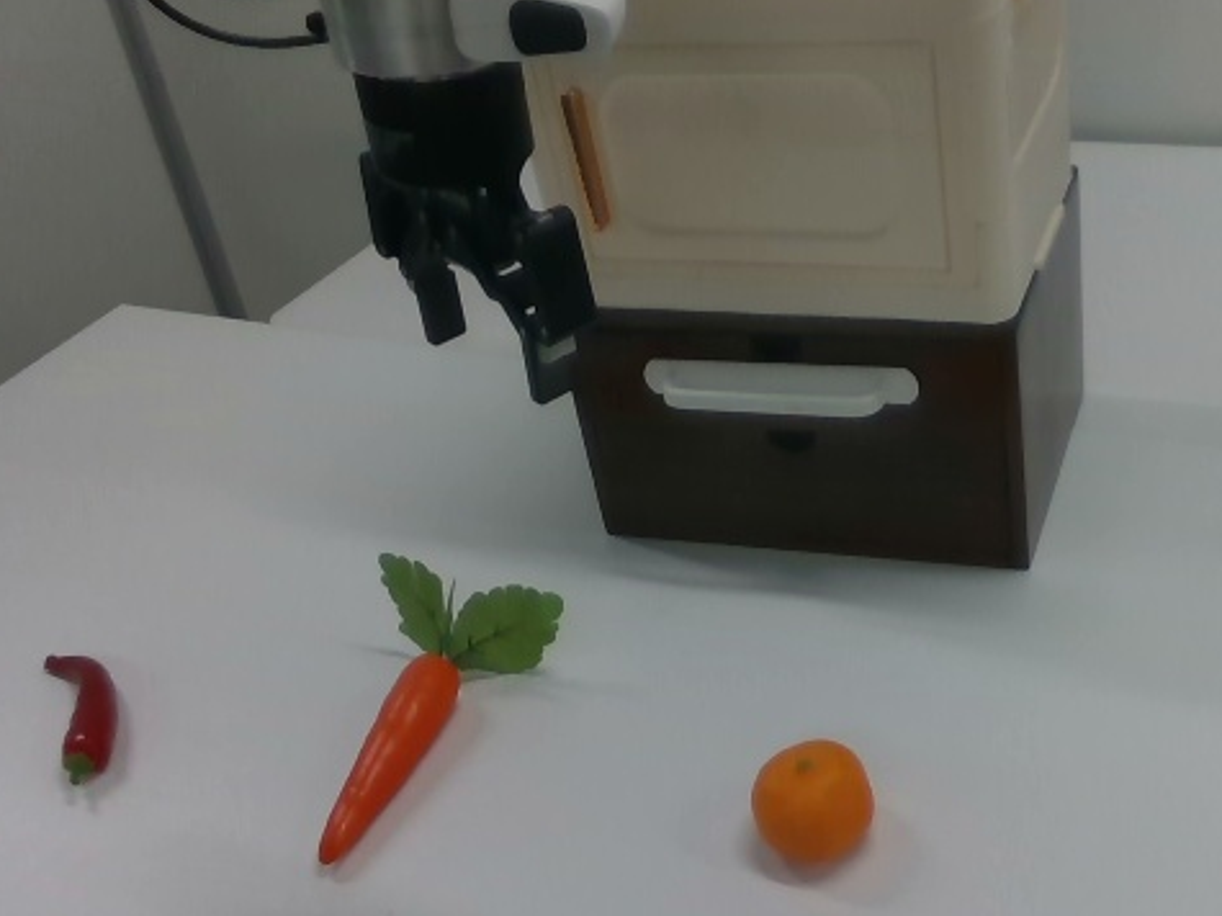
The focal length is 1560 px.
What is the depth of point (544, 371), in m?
0.76
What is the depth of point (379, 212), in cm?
79.6
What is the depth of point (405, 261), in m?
0.80
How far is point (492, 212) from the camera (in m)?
0.72
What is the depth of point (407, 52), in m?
0.67
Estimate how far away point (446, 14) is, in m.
0.66
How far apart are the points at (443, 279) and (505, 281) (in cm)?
9.0
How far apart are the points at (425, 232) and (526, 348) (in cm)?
7.6
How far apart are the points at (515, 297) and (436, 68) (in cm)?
11.5
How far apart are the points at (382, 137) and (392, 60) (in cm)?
4.6
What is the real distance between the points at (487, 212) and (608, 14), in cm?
11.0
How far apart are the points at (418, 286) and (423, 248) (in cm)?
3.5
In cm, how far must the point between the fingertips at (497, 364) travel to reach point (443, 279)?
5.5
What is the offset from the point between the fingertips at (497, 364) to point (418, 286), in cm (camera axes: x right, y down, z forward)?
-4.1, -4.0, 0.0
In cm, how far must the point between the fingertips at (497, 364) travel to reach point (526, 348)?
5.8
